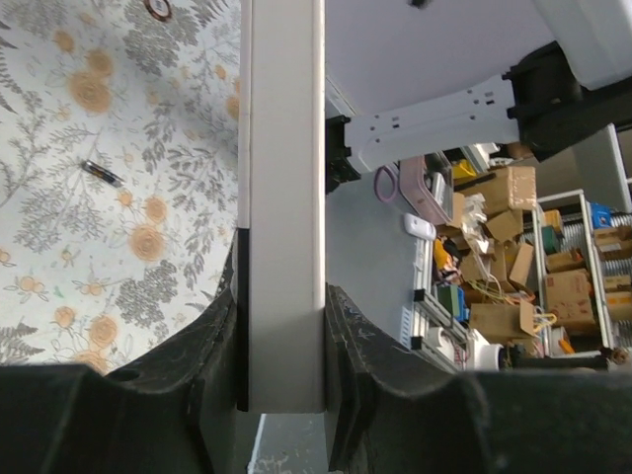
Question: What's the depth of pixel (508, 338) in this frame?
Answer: 122.6 inches or so.

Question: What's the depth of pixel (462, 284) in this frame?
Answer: 129.4 inches or so.

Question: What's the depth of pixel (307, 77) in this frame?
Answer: 4.8 inches or so.

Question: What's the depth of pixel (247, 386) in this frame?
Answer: 4.5 inches or so.

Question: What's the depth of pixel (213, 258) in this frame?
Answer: 21.0 inches or so.

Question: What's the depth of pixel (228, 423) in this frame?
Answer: 3.6 inches or so.

